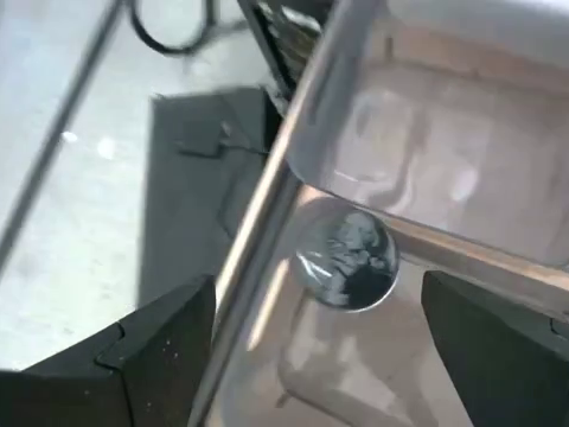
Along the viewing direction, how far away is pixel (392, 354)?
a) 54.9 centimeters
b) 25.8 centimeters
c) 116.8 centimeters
b

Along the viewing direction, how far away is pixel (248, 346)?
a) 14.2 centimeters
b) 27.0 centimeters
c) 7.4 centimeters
b

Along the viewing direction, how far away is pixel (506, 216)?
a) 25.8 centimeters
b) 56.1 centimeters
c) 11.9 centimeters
a

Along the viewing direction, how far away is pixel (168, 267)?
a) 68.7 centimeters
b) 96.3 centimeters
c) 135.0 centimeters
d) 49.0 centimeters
a

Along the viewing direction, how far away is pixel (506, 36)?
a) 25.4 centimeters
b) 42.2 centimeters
a

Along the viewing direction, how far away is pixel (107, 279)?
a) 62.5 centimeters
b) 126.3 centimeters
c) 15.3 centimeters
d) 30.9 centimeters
b

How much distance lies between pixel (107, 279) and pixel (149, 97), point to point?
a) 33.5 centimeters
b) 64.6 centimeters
b

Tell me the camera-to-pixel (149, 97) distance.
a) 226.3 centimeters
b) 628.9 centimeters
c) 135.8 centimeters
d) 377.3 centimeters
c

